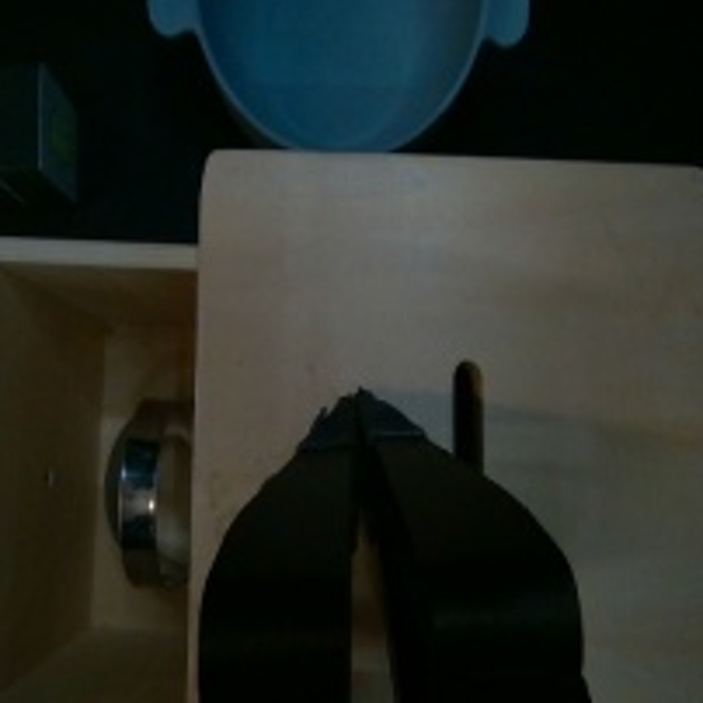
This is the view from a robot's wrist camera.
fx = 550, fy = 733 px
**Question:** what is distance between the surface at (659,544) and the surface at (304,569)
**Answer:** 4.5 inches.

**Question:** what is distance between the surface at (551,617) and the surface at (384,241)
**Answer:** 3.6 inches.

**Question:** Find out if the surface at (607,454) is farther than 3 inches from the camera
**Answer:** Yes.

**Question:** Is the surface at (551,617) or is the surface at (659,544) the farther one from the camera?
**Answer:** The surface at (659,544).

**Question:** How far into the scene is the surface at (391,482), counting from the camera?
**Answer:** 3.9 inches.

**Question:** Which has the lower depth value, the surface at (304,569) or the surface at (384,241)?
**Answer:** The surface at (304,569).

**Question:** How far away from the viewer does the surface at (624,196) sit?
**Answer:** 6.0 inches.

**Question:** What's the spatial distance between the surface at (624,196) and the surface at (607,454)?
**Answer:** 2.1 inches.

